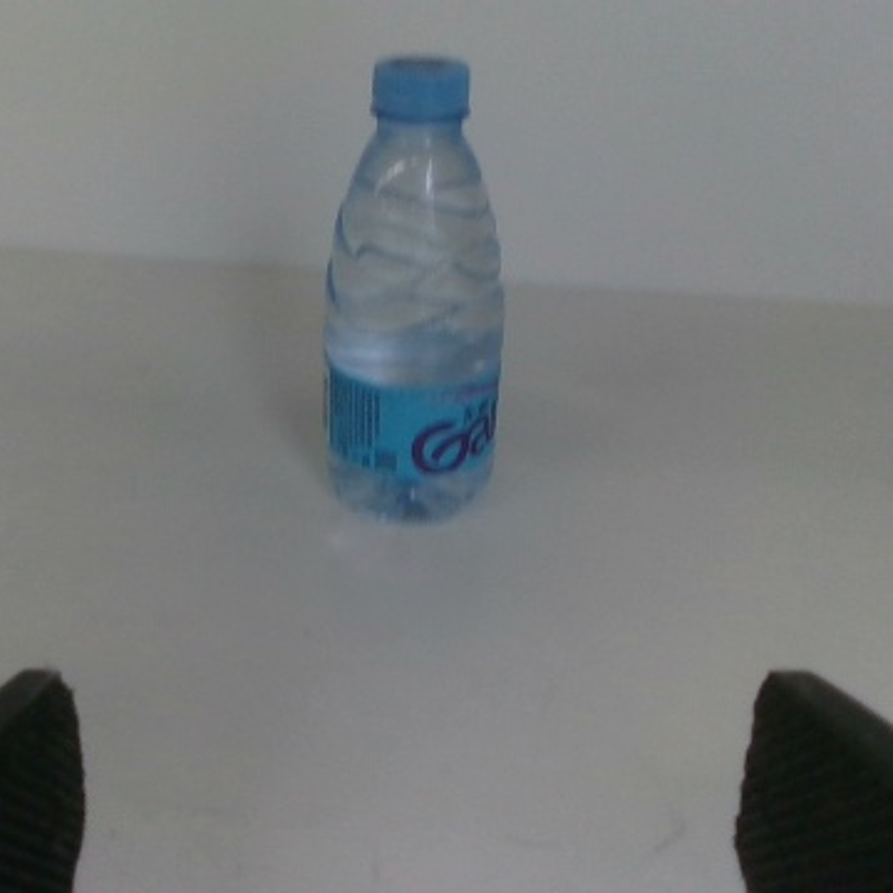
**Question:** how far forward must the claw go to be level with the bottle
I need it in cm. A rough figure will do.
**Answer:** Counting only the direction the gripper points, the bottle is ahead of the jaw tips by 27 cm.

